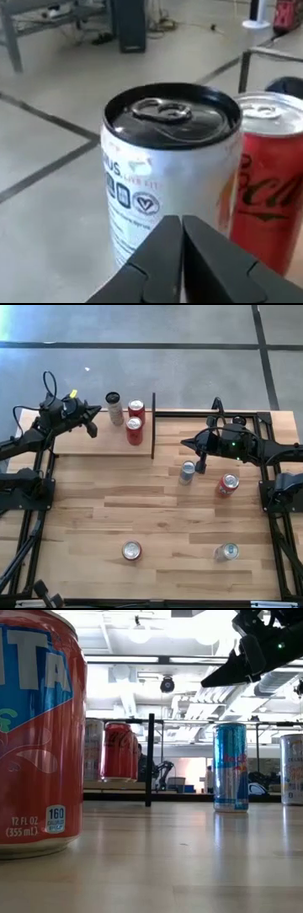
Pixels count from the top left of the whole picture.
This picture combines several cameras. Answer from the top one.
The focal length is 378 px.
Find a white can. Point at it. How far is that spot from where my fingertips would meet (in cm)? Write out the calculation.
Where the fingertips would meet: pixel (182, 233), depth ≈ 11.0 cm
White can: pixel (167, 177), depth ≈ 13.4 cm
Forward = object depth − fingertip depth = 13.4 − 11.0 = 2.4 cm
Right of the fingertips ≈ -0.3 cm
Down from the fingertips ≈ -1.6 cm
Total distance = √(forward² + right² + down²) = √(2.4² + (-0.3)² + (-1.6)²) = 2.9 cm
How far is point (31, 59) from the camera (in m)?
3.440
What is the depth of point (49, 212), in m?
1.708
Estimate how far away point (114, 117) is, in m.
0.147
